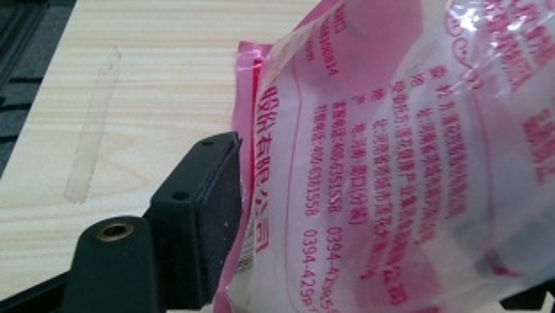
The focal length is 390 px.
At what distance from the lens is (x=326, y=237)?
79 millimetres

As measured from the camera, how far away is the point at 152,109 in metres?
0.187

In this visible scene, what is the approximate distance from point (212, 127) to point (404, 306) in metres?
0.130

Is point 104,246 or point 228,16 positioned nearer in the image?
point 104,246

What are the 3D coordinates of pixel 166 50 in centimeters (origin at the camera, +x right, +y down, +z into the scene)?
(-5.7, -5.5, 20.8)

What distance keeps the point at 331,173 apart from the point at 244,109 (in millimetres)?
105

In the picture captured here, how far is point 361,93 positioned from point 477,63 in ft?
0.085

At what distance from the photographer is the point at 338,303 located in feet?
0.249

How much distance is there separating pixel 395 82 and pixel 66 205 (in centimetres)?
14.0

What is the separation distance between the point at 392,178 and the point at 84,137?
152 mm

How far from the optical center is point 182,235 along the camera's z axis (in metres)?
0.079

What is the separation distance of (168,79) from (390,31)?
5.44 inches

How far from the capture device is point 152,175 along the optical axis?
16.7 centimetres

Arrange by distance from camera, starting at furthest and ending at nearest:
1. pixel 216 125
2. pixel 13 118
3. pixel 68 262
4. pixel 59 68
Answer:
pixel 13 118, pixel 59 68, pixel 216 125, pixel 68 262

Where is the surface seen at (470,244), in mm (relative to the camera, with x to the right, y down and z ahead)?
(32, 15, 61)

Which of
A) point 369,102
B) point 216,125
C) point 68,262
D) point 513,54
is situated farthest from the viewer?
point 216,125

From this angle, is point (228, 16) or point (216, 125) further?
point (228, 16)

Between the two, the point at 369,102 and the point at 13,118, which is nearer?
the point at 369,102

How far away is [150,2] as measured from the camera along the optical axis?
23.0 centimetres

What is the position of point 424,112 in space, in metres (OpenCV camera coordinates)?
(0.028, -0.008, 0.071)

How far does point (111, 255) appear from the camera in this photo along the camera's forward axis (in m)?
0.069

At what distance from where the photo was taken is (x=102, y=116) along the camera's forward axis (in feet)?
0.608

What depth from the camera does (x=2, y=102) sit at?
1.001 metres
